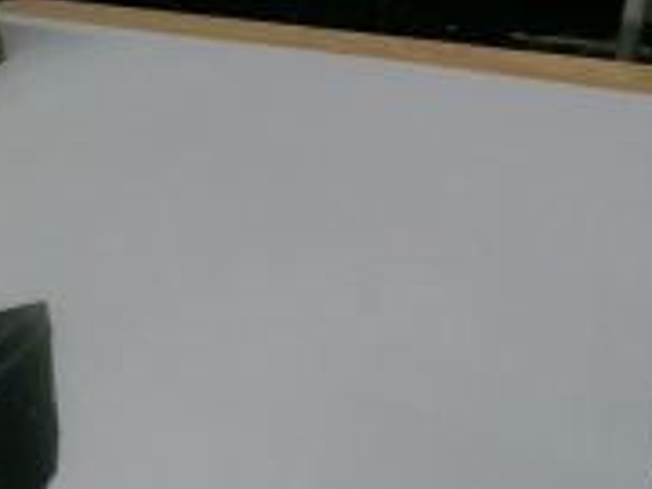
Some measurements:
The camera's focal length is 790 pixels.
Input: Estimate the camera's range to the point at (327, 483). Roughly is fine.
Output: roughly 22 centimeters
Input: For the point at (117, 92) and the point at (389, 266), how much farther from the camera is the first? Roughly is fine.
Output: roughly 17 centimeters
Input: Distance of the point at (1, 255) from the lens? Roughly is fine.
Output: roughly 33 centimeters
